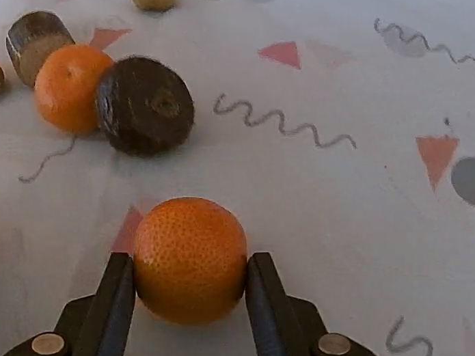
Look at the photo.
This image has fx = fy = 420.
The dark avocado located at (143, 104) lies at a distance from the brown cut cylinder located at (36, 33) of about 8 centimetres.
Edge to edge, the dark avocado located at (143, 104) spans 4 centimetres.
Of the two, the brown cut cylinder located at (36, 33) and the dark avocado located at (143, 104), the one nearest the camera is the dark avocado.
